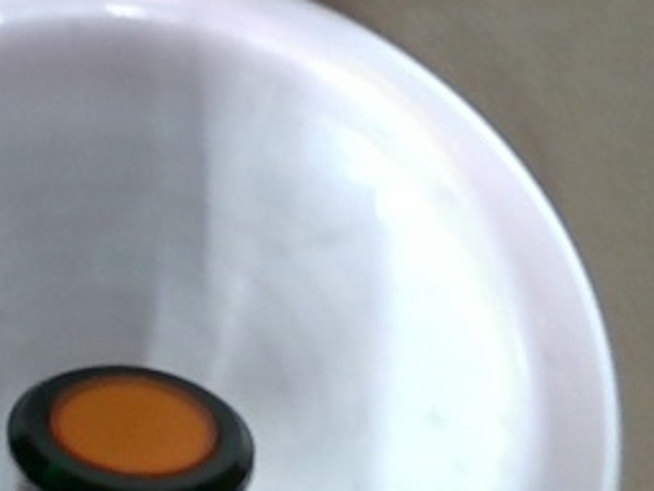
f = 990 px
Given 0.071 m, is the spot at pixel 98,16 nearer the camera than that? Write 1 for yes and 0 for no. 0
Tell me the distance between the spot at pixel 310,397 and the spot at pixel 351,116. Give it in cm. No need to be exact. 6 cm
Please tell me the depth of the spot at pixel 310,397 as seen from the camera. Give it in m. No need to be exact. 0.19 m
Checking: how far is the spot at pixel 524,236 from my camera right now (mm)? 176 mm
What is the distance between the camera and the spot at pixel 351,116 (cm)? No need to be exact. 17 cm
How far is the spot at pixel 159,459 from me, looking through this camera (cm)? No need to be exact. 13 cm
